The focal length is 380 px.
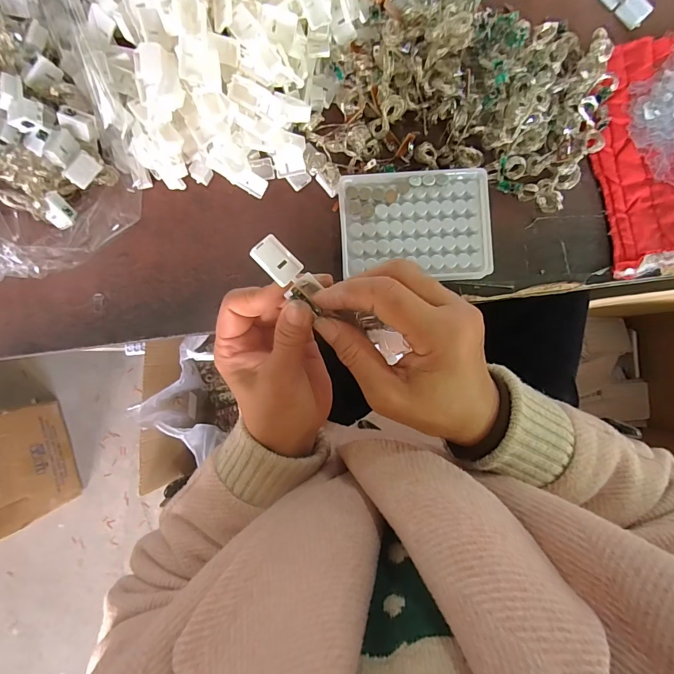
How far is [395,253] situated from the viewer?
338 millimetres

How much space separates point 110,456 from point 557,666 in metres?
1.204

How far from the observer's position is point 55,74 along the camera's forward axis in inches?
12.90

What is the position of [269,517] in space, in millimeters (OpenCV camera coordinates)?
(-44, 117, 250)

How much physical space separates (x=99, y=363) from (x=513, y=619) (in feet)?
3.827

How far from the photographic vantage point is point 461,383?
20.9cm

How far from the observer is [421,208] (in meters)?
0.337

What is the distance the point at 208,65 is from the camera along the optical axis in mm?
302

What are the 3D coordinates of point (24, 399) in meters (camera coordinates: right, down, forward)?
(-0.915, 0.182, 1.131)

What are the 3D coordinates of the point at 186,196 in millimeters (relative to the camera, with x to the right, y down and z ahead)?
(-143, -134, 365)

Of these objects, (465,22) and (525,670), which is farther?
(465,22)

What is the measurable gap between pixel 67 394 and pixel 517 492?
1.205m

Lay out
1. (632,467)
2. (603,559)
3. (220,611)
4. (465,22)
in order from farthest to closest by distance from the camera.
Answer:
(465,22), (632,467), (220,611), (603,559)

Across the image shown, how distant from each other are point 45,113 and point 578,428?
0.481m

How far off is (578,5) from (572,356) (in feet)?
1.242

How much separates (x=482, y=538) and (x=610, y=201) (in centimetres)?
34.1

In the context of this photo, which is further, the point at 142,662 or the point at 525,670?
the point at 142,662

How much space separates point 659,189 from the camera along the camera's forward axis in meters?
0.358

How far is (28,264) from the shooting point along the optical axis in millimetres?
294

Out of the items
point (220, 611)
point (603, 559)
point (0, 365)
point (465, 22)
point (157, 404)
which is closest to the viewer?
point (603, 559)

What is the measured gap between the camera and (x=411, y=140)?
34.7cm

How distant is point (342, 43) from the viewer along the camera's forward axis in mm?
343

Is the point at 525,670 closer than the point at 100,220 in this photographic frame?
Yes
